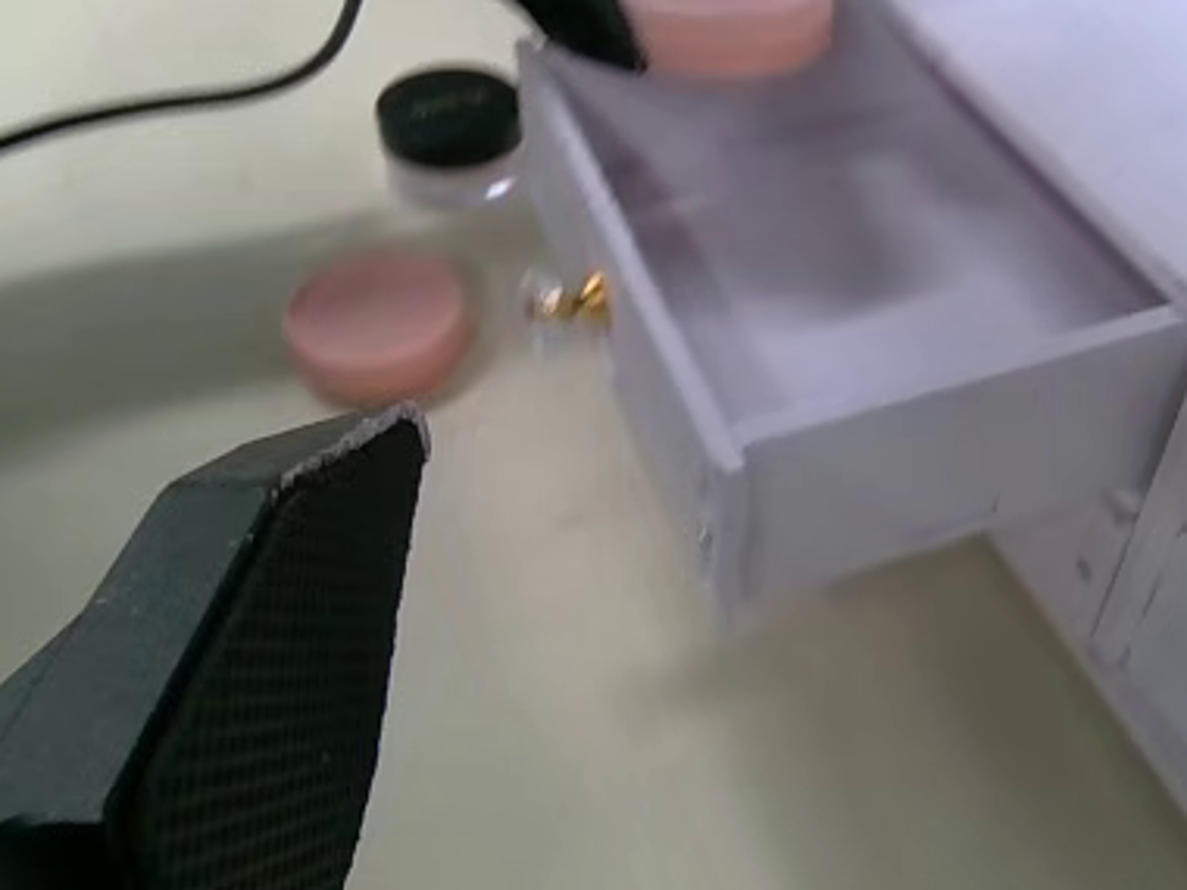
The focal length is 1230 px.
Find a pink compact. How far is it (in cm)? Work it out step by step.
Position in the image: (720, 7)
Edge pixels: (623, 3), (835, 3)
Size in pixels = 835 - 623 = 212 px
True size: about 4.8 cm
Distance = focal length * true size / size in pixels = 1230 * 4.8 / 212 = 27.8 cm
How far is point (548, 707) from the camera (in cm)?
28.6
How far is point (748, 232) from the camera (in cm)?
30.0
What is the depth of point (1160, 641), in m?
0.266
